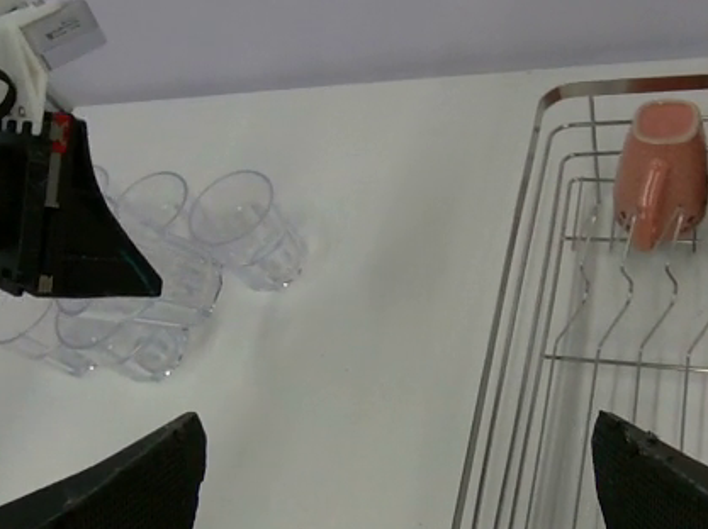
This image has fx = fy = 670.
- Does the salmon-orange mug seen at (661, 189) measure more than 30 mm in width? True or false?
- true
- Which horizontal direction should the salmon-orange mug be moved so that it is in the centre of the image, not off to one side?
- left
